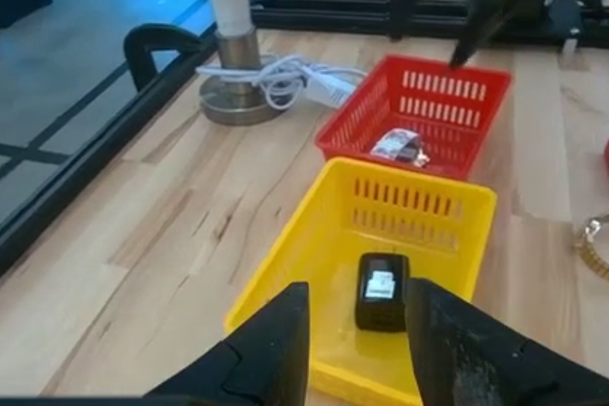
Question: Direction to move the red basket @ column 424, row 98 so it's aligned with the gripper (right/left, image frame)?
Answer: left

Question: The white label @ column 382, row 285 vs. the yellow basket @ column 376, row 208: which is farther from the gripper fingertips?
Answer: yellow basket

Question: Regarding the picture, is the red basket @ column 424, row 98 down or up from the white label @ column 382, row 285?
Answer: up

Question: In comparison to the red basket @ column 424, row 98, how is the white label @ column 382, row 285 placed relative to the camera: closer or farther?
Answer: closer

